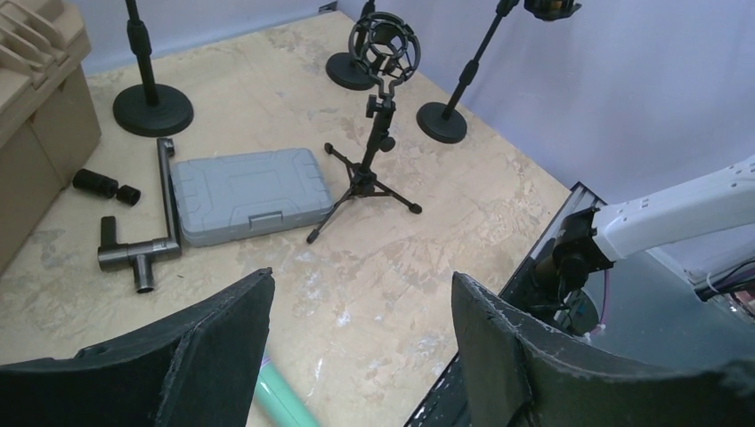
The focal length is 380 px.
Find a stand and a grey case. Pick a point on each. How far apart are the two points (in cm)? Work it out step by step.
Stand: at (153, 110), depth ≈ 58.0 cm
Grey case: at (247, 195), depth ≈ 50.6 cm
Gap across the image ≈ 21.8 cm
Depth gap = 58.0 - 50.6 = 7.4 cm
Total distance = √(gap across the image² + depth gap²) = √(21.8² + 7.4²) = 23.0 cm
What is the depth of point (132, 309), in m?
0.432
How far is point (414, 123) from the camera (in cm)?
77.7
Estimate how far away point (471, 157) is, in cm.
76.8
